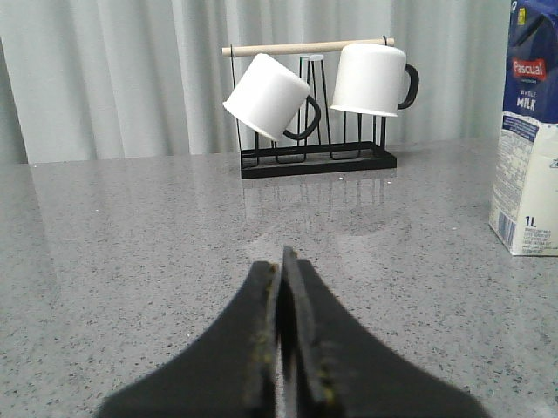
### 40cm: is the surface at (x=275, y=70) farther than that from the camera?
yes

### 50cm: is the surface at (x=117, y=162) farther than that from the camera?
yes

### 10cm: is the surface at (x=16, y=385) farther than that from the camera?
yes

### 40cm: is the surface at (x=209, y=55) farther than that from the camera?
yes

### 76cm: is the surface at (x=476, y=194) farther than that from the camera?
no

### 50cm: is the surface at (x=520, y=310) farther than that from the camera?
no

